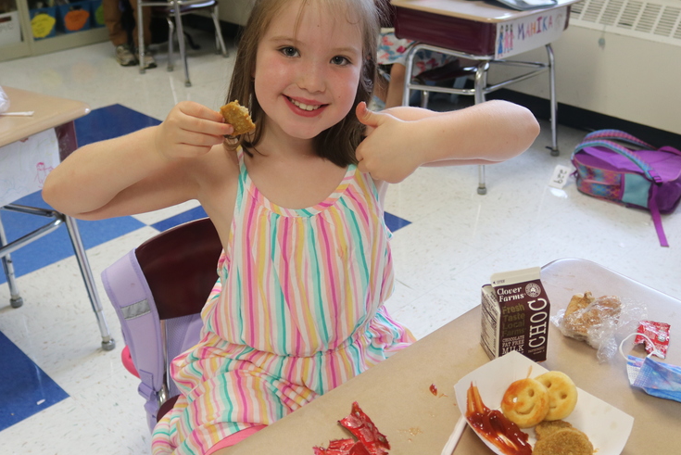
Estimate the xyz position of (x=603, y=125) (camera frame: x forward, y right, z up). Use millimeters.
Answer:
(3677, 1375, 532)

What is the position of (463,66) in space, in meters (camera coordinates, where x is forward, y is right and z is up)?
(3.60, 0.63, 0.82)

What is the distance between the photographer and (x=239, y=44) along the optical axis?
110 centimetres

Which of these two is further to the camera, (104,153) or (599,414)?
(104,153)

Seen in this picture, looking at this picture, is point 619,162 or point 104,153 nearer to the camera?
point 104,153

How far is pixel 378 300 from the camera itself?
1192mm

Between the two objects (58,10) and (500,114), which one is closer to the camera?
(500,114)

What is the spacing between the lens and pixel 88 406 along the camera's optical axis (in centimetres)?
192

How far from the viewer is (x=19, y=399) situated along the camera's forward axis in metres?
1.94

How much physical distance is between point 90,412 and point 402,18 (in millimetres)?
2094

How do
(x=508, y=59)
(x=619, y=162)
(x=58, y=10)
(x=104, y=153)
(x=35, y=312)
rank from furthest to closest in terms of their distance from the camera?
(x=58, y=10) → (x=508, y=59) → (x=619, y=162) → (x=35, y=312) → (x=104, y=153)

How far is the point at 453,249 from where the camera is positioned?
2.65m

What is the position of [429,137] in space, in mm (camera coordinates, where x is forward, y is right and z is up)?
(1020, 128, 129)

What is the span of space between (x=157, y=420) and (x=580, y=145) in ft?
8.06

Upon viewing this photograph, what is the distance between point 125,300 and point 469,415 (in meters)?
0.67

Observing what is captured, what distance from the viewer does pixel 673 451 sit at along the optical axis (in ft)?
2.55

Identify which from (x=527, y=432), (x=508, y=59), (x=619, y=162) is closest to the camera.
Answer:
(x=527, y=432)

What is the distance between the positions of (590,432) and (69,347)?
5.71ft

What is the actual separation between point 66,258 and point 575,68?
258 centimetres

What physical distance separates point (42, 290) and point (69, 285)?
0.09 metres

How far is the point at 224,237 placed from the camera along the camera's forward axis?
1.17 metres

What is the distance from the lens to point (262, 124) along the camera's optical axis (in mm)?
1130

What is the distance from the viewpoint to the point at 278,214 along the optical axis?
3.56 ft
